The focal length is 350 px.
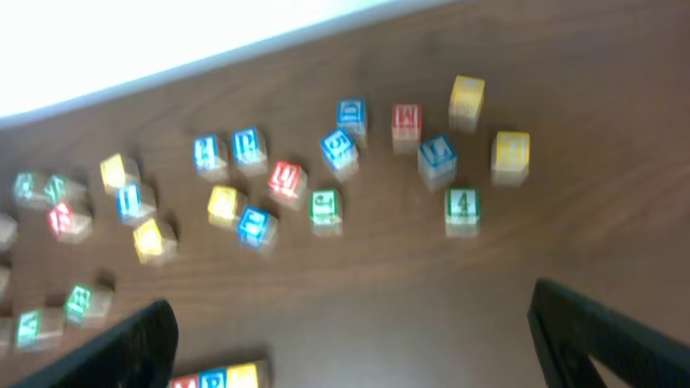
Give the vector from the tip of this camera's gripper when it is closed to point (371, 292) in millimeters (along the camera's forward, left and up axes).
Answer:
(266, -31, -68)

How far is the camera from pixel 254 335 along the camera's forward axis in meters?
0.371

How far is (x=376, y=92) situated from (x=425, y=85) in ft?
0.193

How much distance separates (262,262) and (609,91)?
1.394ft

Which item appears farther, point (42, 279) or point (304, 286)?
point (42, 279)

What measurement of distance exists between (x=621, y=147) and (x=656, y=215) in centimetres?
7.4

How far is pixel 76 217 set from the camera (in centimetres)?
43.5

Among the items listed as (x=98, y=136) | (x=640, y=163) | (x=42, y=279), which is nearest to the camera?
(x=640, y=163)

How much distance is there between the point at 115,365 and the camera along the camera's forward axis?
7.1 centimetres

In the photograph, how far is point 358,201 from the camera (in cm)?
39.4

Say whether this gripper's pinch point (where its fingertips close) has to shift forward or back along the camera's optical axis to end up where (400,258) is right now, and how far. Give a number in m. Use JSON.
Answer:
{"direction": "forward", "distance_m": 0.271}

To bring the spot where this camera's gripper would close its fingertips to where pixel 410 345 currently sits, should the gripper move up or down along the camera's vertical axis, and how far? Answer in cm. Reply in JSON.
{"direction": "down", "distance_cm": 11.4}

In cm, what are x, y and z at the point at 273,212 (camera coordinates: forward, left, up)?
(40.9, 8.0, -2.4)

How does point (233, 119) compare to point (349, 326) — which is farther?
point (233, 119)

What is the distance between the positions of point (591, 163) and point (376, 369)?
0.301m

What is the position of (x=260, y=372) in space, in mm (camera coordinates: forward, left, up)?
(338, 79, -175)

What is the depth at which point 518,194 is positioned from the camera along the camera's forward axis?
362 millimetres

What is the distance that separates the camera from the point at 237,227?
14.93 inches

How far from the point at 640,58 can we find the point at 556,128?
0.124 metres

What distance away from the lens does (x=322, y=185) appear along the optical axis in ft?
1.337

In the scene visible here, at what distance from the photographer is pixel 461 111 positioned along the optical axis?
388mm

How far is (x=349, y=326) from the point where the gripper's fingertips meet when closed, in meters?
0.280

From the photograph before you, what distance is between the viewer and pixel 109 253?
437 mm

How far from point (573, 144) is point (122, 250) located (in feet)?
1.763

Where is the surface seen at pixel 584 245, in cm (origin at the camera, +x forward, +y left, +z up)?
(33.5, -23.5, -5.1)

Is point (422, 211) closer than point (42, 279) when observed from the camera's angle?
Yes

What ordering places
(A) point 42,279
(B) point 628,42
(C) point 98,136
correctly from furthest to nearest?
1. (C) point 98,136
2. (A) point 42,279
3. (B) point 628,42
